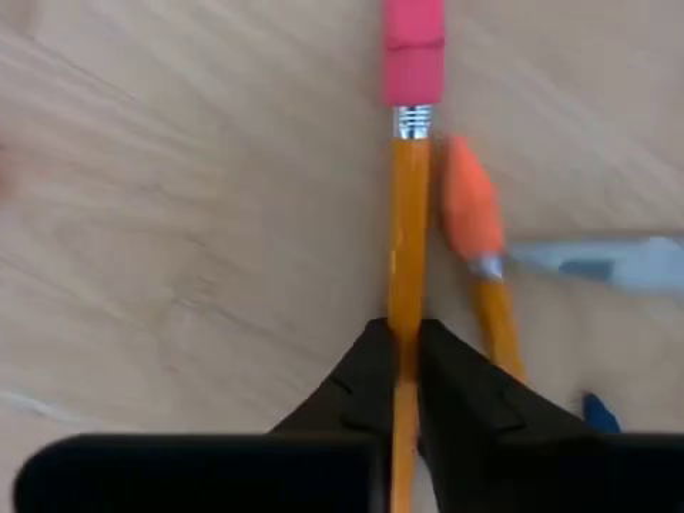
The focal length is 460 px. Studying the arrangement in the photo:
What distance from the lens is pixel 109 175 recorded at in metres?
0.099

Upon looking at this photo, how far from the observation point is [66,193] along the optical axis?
0.101m

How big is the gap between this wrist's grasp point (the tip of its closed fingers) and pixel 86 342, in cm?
7.6

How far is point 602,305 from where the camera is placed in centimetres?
10.4

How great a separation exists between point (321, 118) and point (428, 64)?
0.078ft

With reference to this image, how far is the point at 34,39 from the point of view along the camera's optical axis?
0.091 meters

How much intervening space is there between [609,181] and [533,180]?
16mm

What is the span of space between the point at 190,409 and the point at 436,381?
0.070 metres

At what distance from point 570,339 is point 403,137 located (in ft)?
0.208

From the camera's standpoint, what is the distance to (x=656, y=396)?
0.112 metres

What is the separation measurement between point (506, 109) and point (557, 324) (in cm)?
5.1

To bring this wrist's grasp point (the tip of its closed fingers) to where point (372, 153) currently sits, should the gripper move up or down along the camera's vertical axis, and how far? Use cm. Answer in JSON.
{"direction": "up", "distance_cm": 4.1}

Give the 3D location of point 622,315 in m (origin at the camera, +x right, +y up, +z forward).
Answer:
(0.065, -0.014, 0.105)

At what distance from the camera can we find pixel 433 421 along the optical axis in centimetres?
8.1

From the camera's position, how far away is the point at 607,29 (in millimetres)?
87

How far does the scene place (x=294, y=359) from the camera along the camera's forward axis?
0.112 m

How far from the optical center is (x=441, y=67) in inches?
3.30

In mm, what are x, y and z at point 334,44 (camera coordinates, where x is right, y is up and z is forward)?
(-1, 41, 90)

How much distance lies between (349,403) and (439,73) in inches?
2.36

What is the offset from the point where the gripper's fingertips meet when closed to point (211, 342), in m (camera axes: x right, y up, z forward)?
(-0.045, -0.001, 0.002)

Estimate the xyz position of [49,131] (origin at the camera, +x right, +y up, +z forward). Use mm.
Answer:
(-61, 26, 97)

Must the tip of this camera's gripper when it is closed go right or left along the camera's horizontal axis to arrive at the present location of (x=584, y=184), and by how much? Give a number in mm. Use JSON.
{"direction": "right", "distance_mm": 38}

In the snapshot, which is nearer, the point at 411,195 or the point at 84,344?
the point at 411,195
